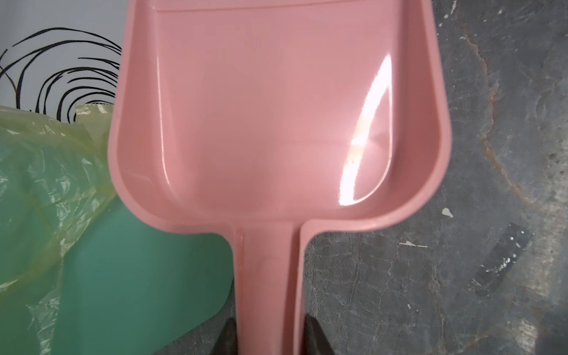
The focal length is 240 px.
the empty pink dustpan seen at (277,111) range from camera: 12.9 centimeters
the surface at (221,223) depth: 8.9 centimeters
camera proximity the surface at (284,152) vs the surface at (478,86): the surface at (284,152)
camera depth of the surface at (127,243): 17.0 centimeters
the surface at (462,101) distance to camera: 26.3 centimeters
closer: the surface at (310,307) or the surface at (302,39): the surface at (302,39)
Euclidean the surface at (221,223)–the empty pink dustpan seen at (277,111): 6.5 centimeters
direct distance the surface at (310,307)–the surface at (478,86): 28.9 centimeters
